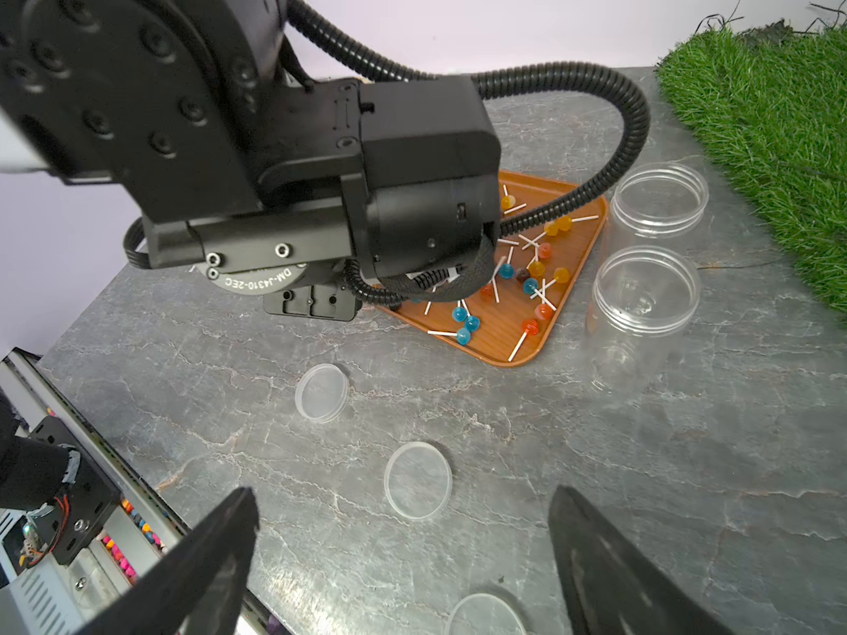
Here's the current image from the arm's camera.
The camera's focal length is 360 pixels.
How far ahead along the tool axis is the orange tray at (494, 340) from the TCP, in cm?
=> The fingertips would draw level with the orange tray at (494, 340) after a forward move of 22.9 cm.
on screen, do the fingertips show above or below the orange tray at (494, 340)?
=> In the picture, the fingertips are below the orange tray at (494, 340).
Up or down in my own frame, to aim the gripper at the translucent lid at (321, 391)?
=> For pointing at the translucent lid at (321, 391), the required vertical shift in the gripper's own frame is down.
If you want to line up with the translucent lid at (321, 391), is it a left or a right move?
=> To line up with the translucent lid at (321, 391), the gripper must shift left.
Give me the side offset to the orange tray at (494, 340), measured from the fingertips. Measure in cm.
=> Relative to the jaws, the side-to-side position of the orange tray at (494, 340) is 8.7 cm to the right.
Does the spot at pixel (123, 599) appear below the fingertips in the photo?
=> Yes.
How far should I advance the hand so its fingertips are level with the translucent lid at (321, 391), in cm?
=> Measured along the approach axis, the fingertips are short of the translucent lid at (321, 391) by 23.1 cm.
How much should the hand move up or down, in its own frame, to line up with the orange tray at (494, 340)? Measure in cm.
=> The TCP, moving up or down in the tool frame to center on the orange tray at (494, 340), needs to go 8.9 cm down.
